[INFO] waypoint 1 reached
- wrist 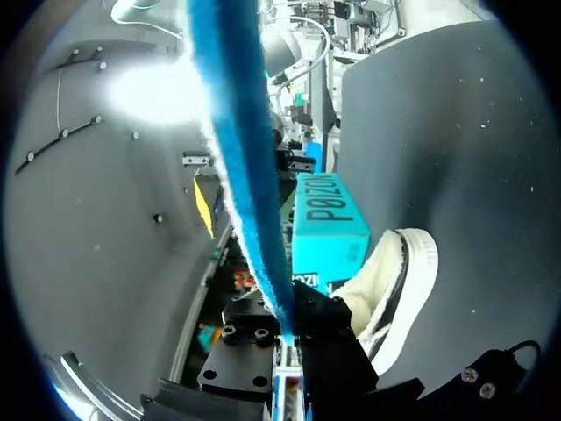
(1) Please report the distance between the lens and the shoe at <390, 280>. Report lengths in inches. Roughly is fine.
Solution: 6
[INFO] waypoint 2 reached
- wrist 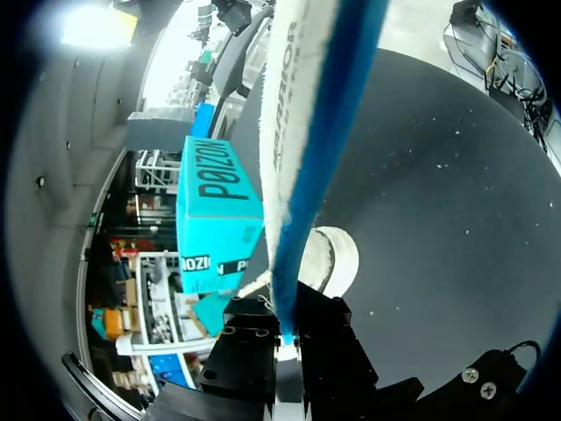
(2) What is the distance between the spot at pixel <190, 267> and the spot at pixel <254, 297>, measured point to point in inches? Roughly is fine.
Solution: 13
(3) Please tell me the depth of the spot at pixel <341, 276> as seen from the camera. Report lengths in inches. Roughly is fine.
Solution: 7
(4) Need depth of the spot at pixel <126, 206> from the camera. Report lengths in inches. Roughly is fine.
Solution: 101
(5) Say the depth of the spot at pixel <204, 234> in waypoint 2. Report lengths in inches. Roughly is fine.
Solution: 12
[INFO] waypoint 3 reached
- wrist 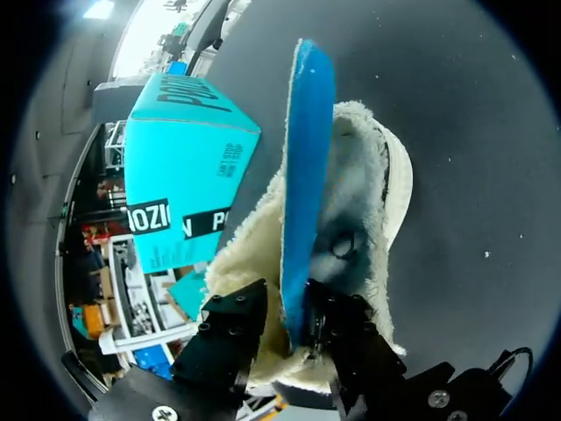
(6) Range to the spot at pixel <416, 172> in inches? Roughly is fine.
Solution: 4
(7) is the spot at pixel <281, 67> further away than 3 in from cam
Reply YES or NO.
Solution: YES.
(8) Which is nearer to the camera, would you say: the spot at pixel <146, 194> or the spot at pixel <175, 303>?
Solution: spot at pixel <146, 194>
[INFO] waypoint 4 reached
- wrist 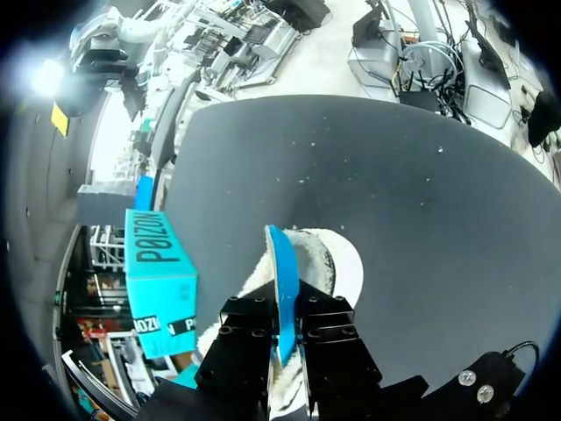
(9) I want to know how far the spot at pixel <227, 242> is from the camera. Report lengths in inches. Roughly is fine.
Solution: 11
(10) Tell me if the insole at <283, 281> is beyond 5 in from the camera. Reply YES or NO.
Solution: NO.
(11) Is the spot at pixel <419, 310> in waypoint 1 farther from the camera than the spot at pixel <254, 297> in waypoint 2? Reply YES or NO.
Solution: YES.
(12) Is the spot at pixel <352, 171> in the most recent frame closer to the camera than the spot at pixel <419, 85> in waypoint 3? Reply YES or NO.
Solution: NO.
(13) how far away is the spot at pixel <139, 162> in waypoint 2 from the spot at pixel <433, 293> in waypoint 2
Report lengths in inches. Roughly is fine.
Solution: 171
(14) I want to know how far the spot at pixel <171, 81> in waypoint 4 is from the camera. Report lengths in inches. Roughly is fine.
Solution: 101
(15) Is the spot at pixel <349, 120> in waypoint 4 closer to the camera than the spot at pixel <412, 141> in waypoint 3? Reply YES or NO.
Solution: NO.
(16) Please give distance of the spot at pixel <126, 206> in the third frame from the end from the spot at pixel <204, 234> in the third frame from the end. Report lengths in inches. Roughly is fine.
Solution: 146
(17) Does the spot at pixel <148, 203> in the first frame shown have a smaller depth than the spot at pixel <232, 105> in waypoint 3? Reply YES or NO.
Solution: NO.
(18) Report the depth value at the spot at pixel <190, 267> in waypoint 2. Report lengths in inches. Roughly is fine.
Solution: 14
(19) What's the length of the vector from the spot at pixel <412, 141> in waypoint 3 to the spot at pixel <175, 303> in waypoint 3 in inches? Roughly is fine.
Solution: 74
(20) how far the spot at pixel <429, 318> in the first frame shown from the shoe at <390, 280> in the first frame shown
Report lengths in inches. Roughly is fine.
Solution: 3
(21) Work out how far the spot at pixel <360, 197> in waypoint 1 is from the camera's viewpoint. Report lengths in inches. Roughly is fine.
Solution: 16
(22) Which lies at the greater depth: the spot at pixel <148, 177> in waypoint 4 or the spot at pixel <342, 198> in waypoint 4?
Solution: spot at pixel <148, 177> in waypoint 4
